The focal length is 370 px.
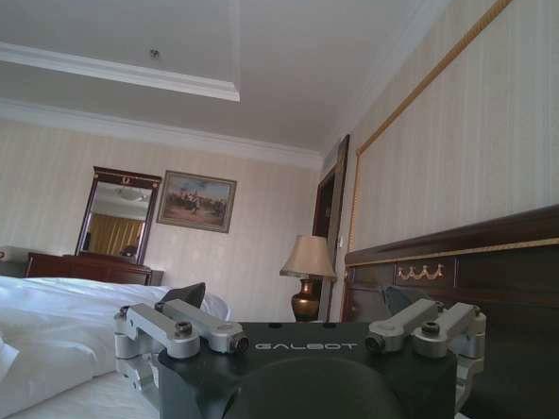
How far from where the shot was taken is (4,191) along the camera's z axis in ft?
12.424

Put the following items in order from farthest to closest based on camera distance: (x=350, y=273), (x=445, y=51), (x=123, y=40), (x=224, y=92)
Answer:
(x=224, y=92), (x=123, y=40), (x=350, y=273), (x=445, y=51)

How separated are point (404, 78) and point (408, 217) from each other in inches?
32.31

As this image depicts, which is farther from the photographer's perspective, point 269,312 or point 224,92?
point 269,312

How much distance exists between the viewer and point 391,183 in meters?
1.945

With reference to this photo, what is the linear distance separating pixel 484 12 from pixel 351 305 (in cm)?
155.3

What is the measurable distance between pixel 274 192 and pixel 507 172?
10.272 feet

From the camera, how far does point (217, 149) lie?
4112 millimetres

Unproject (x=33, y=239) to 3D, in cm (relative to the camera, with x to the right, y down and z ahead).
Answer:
(-252.6, 30.5, 373.6)

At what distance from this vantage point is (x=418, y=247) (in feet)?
4.588

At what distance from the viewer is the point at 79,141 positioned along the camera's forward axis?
156.12 inches

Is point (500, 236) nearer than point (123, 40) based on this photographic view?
Yes

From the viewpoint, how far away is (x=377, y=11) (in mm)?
2021

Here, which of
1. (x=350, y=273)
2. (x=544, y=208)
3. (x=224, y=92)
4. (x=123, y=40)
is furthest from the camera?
(x=224, y=92)

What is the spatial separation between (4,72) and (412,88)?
3509 millimetres

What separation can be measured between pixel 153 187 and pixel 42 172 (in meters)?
1.180

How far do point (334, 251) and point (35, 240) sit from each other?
3.052 meters

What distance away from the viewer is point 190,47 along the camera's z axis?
2.763 metres

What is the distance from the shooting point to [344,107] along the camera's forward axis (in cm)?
311.9

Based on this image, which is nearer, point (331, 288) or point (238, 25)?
point (238, 25)

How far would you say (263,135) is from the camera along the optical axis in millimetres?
3958

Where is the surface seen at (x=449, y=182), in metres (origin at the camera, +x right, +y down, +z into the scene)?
(0.620, -0.099, 1.347)

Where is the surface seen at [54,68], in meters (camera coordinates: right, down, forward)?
(-1.925, -1.208, 3.092)
